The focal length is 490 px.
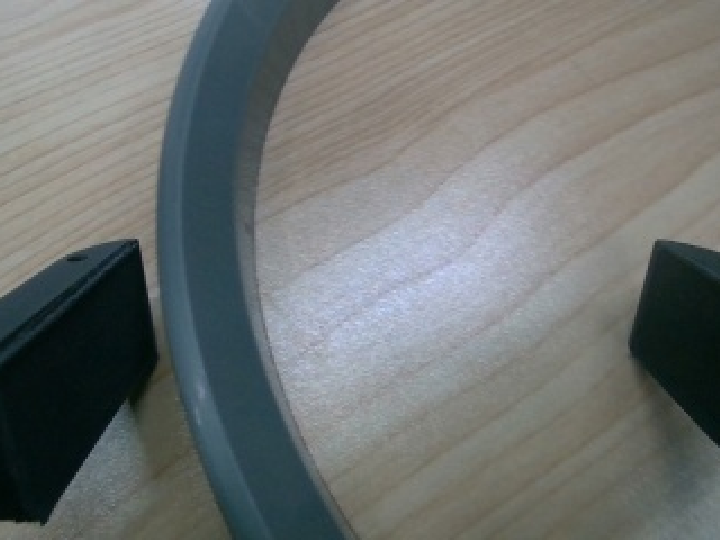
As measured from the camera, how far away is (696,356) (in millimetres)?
73

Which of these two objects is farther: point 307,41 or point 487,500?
point 307,41

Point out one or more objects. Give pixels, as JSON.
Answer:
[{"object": "grey ring", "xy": [208, 280]}]

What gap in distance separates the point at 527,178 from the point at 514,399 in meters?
0.050

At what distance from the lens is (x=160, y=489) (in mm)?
86

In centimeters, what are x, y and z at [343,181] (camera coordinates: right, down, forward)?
(-0.4, -2.0, 11.0)

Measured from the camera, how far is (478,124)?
11.6 centimetres

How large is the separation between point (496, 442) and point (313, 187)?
0.064 metres

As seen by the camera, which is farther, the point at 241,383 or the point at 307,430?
the point at 307,430

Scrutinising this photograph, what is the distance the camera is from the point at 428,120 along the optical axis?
116 millimetres

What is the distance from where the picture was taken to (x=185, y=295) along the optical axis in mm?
67

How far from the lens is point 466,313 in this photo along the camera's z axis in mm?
98

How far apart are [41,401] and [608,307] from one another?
0.324 feet

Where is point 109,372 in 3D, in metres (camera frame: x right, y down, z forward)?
(-0.037, 0.015, 0.072)

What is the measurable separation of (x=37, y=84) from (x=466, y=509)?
13.6 cm

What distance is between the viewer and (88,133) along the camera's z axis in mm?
113

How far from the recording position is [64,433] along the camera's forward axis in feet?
0.208

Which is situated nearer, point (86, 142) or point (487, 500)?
point (487, 500)
